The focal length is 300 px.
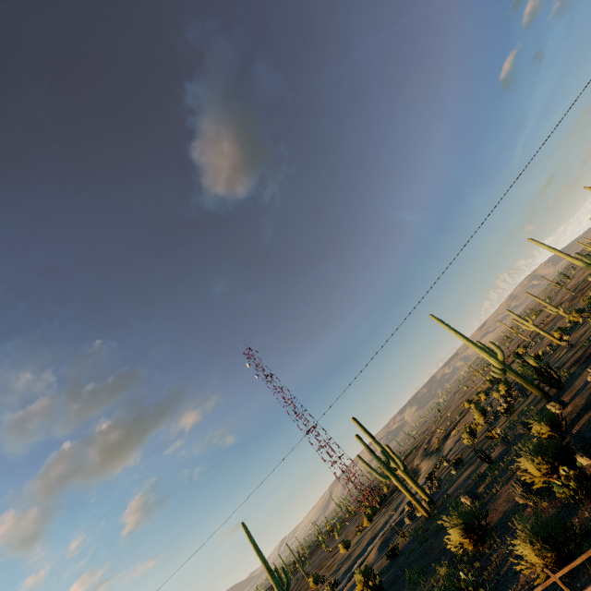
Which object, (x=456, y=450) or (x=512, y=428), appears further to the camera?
(x=456, y=450)

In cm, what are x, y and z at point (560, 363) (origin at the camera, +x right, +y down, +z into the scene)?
(2735, 699, 3044)

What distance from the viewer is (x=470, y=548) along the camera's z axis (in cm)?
1366

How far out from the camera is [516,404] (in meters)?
32.2

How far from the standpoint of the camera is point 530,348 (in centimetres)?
6688

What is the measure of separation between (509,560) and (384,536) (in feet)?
86.9

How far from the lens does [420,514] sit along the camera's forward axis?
2688 centimetres

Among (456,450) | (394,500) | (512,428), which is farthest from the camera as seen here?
(394,500)

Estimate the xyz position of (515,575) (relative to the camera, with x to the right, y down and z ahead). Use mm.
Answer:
(7436, 9462, 9977)

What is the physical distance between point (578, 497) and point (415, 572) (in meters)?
11.7

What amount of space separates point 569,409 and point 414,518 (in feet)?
63.1

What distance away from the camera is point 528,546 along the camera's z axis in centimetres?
830

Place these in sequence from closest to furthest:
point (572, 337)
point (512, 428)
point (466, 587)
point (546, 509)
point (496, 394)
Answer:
point (466, 587) → point (546, 509) → point (512, 428) → point (572, 337) → point (496, 394)

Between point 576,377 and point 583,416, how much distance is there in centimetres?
867

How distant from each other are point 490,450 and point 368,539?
3062cm

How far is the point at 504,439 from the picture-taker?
2377 centimetres

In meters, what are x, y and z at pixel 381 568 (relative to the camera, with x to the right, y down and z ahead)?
(6.99, 22.10, 23.94)

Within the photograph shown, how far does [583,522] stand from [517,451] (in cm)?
1192

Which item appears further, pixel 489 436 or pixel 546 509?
pixel 489 436

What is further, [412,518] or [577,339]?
[577,339]

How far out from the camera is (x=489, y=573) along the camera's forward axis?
11.4 metres

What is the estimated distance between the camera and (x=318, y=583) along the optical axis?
49.2 metres

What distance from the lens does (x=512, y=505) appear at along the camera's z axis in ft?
47.1
